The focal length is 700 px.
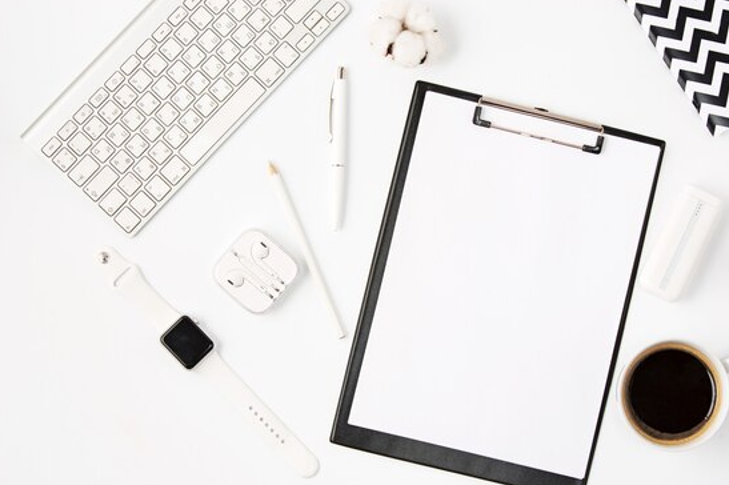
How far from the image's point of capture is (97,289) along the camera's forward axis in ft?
2.36

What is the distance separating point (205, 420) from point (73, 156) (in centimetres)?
30

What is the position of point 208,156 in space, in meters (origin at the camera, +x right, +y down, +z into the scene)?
(-0.16, -0.09, 0.71)

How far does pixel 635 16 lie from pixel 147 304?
582 millimetres

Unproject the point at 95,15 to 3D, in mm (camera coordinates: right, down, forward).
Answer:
(-278, -235, 717)

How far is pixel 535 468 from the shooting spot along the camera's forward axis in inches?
28.3

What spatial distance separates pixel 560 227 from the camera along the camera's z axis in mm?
708

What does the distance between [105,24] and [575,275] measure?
0.55 metres

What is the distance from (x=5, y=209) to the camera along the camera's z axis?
718 mm

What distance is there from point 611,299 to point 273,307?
0.35 meters

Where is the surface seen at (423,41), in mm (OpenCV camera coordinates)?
(58, -197, 685)

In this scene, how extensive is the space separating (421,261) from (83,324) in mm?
357

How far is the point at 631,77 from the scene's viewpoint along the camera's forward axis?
2.37ft

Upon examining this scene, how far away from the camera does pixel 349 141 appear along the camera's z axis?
2.35 ft

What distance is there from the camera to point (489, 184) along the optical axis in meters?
0.71

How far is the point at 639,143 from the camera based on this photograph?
72 centimetres

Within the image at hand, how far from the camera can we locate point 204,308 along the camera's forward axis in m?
0.72

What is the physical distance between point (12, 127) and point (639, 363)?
672mm
